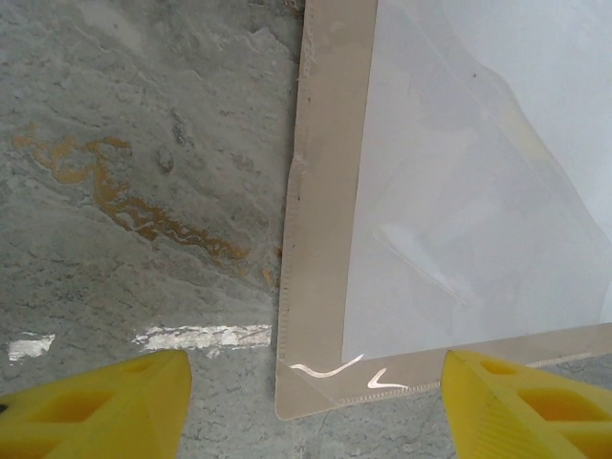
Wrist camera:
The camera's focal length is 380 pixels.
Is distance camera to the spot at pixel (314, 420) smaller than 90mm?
no
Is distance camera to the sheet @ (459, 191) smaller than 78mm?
no
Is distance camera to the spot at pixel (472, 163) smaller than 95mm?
no
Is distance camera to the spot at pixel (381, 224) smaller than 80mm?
no
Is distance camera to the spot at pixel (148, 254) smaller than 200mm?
yes
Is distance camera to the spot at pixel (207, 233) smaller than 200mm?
yes
